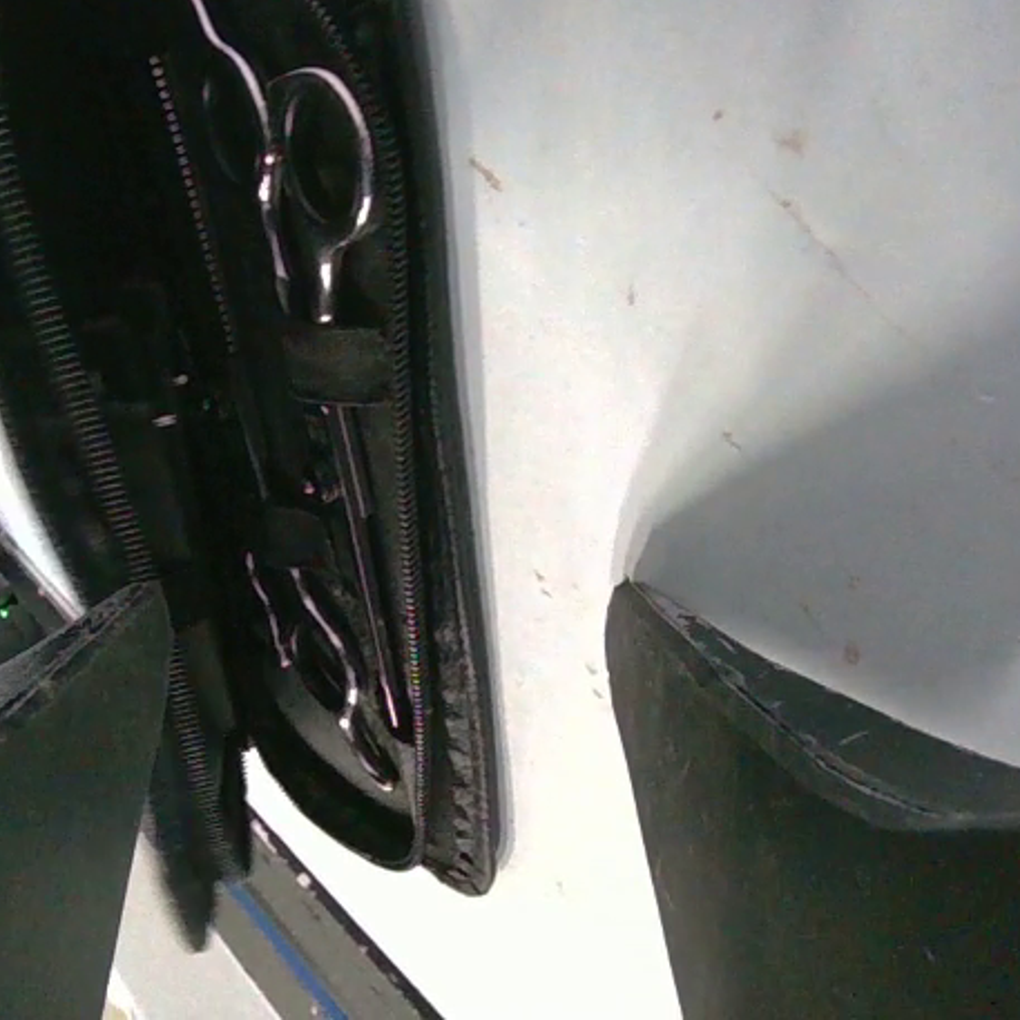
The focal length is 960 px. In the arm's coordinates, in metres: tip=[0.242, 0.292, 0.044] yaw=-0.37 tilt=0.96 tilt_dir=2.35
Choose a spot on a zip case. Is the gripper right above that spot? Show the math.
Zip case: at (164, 103)
Spot straight below the gripper: (531, 530)
Offset right in the image: about -0.082 m
Offset up in the image: about 0.060 m
Image right, in the arm's axes = (cos(yaw), sin(yaw)) = (cos(-0.37), sin(-0.37)) = (0.932, -0.362)
Image up, in the arm's axes = (-sin(yaw), cos(yaw)) = (0.362, 0.932)
Move = offset right * image right + offset up * image up = -0.082 * (0.932, -0.362) + 0.060 * (0.362, 0.932) = (-0.055, 0.086) m
Goal = tip + move = (0.242, 0.292) + (-0.055, 0.086) = (0.187, 0.378) m
Distance to move = sqrt((-0.055)^2 + 0.086^2) = 0.102 m
Lined up (within 0.02 m)? 0.102 >= 0.02, so no
